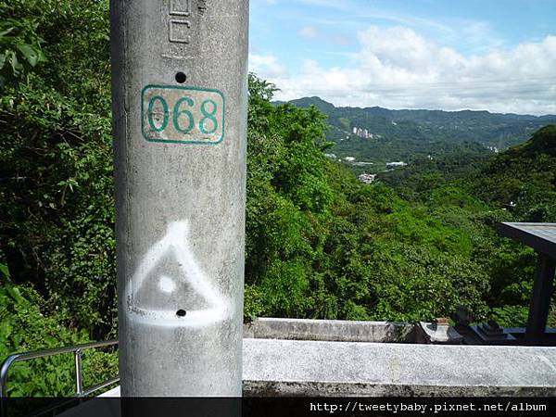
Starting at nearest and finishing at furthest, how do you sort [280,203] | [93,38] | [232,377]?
1. [232,377]
2. [93,38]
3. [280,203]

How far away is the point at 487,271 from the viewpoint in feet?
45.0

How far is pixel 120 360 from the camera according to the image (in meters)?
1.25

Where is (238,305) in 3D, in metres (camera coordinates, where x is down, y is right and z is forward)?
(0.31, -0.13, 1.27)

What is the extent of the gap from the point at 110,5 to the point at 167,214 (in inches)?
24.3

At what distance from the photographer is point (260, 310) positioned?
9695mm

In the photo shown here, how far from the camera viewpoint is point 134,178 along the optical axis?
3.65 feet

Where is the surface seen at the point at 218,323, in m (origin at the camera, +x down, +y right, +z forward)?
(0.35, -0.18, 1.20)

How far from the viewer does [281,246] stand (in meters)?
11.7

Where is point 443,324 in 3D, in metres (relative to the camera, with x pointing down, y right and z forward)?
(2.46, 3.50, 8.44)

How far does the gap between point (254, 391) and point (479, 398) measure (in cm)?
125

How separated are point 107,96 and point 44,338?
3943mm

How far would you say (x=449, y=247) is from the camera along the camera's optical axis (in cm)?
1975

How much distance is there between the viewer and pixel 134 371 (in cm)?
121

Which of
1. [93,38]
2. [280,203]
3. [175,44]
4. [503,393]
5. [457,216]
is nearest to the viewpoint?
[175,44]

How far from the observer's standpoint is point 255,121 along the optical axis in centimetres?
1130

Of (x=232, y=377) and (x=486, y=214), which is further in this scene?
(x=486, y=214)

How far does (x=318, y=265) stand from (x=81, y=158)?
9173 millimetres

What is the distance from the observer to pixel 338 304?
39.8ft

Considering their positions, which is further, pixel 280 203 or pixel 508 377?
pixel 280 203

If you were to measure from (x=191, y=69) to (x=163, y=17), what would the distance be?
148 mm

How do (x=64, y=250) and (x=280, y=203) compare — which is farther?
(x=280, y=203)

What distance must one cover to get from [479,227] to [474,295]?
70.8ft
